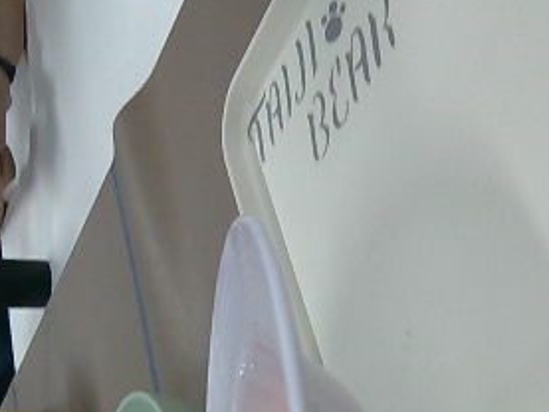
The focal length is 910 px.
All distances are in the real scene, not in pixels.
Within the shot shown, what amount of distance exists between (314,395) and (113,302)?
1.835 feet

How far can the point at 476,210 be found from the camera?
0.350 metres

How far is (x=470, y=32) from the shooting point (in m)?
0.362

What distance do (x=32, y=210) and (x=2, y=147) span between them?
0.110m

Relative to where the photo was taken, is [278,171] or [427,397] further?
[278,171]

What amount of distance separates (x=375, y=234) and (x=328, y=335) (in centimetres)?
6.0

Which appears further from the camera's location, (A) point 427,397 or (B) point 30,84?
(B) point 30,84

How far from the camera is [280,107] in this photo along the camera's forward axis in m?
0.495

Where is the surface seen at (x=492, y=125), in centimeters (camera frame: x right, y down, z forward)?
(8.1, -2.9, 34.6)

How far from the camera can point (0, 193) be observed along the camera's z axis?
53.68 inches

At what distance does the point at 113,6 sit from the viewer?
42.87 inches

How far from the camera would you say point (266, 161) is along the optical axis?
50.5 centimetres

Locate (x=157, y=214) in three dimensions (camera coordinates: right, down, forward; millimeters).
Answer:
(-82, 7, 643)

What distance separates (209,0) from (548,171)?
1.050 feet

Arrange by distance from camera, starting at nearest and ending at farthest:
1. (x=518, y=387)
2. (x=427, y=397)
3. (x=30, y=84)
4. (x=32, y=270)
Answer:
1. (x=518, y=387)
2. (x=427, y=397)
3. (x=32, y=270)
4. (x=30, y=84)

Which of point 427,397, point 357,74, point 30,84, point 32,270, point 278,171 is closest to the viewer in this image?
point 427,397

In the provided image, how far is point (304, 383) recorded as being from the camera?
0.174 metres

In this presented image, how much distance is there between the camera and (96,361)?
752 mm

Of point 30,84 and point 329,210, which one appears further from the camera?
point 30,84

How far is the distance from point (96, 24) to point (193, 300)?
657 mm

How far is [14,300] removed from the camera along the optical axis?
1219 mm

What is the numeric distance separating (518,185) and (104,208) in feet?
1.554

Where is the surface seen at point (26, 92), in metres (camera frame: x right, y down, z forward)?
(-0.392, -0.179, 1.461)
